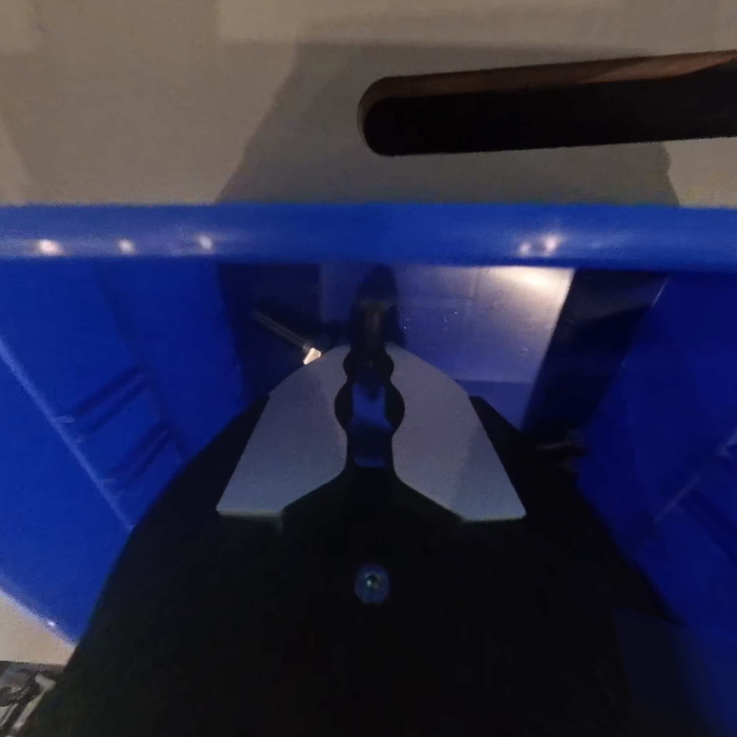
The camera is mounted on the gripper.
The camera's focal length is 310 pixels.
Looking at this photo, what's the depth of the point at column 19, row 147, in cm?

11.2 cm

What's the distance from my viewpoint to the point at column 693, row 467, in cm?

11.3 cm

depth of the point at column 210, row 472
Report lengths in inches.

2.8 in

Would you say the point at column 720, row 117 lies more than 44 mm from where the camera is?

Yes

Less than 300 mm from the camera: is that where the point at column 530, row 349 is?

Yes

